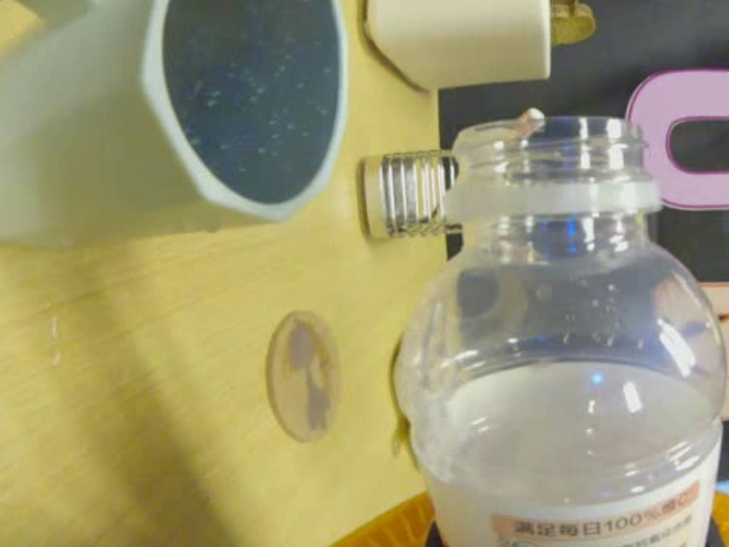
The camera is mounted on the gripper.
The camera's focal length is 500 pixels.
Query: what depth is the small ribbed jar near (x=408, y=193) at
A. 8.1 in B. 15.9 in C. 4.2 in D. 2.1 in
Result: B. 15.9 in
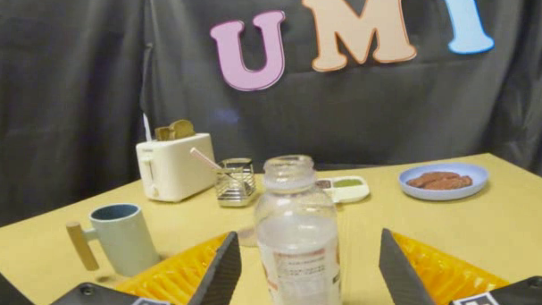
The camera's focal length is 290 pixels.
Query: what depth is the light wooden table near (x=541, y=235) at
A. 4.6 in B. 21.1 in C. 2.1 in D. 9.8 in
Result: D. 9.8 in
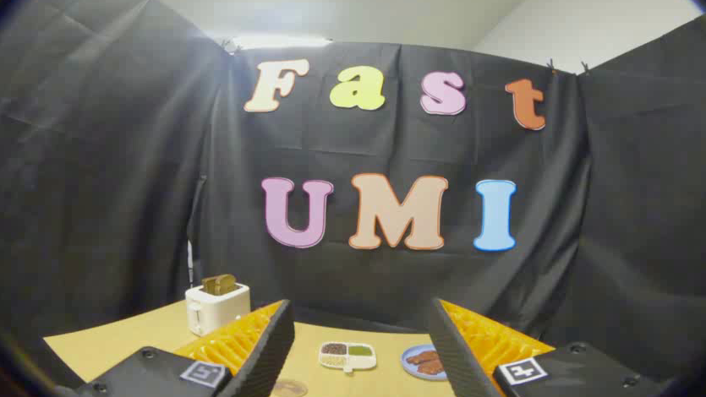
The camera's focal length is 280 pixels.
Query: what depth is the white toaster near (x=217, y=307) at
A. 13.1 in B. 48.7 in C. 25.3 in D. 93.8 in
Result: C. 25.3 in
